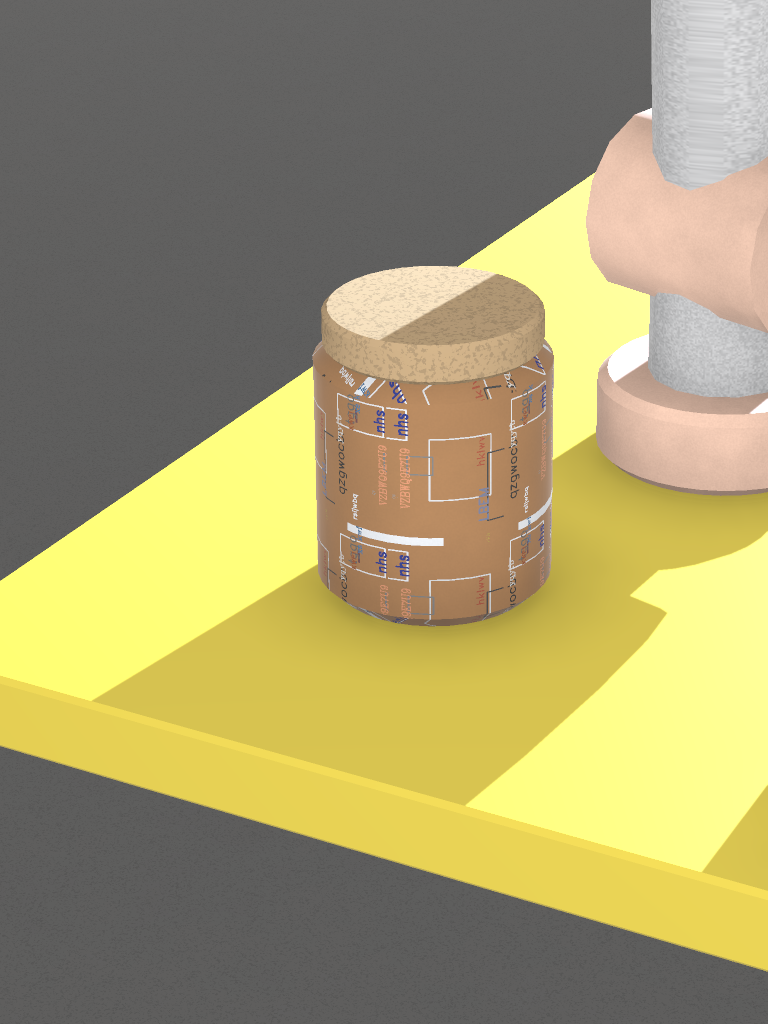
measured depth of the surface at (36,446) ... 120.4 inches
the jar @ (433,444)/the surface at (603,132) farther from lens ... the surface at (603,132)
range to the surface at (359,323) ... 40.2 inches
